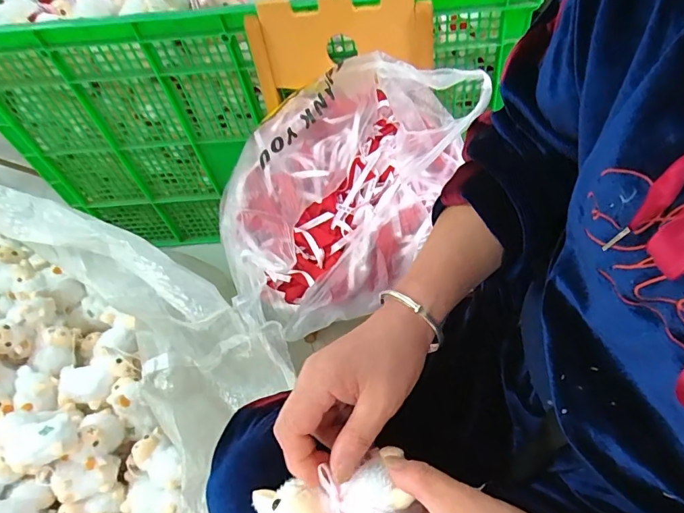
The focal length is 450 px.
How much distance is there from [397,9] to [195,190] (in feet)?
1.877

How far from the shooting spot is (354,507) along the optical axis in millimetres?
292

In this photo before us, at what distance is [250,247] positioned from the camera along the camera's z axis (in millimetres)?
720

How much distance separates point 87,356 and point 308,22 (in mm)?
732

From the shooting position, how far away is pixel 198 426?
0.694 metres

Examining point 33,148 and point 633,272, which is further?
point 33,148

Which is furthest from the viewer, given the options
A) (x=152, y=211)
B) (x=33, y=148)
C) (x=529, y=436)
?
(x=152, y=211)

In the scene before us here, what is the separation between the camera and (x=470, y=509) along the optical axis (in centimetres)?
25.6

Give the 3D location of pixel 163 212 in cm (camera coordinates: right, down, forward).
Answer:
(-40.2, -9.9, 107.9)

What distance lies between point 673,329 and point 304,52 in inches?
27.45

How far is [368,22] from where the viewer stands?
71.9 cm

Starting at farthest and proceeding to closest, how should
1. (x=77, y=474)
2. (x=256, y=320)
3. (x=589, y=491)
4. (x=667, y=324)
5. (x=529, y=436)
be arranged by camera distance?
1. (x=77, y=474)
2. (x=256, y=320)
3. (x=529, y=436)
4. (x=589, y=491)
5. (x=667, y=324)

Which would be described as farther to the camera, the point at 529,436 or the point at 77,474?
the point at 77,474

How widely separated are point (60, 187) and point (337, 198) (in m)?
0.666

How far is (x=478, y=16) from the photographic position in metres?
0.704

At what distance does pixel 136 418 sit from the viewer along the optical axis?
2.612 ft

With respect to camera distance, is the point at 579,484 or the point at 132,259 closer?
the point at 579,484

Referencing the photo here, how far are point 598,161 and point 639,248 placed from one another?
0.061 m

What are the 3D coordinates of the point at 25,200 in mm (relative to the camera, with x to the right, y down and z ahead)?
(-488, -86, 765)

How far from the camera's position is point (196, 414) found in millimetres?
726

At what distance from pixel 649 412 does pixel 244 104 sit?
31.91 inches

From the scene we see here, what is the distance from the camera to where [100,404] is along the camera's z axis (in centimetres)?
78.5

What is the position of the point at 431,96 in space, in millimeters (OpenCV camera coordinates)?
(134, -234, 651)
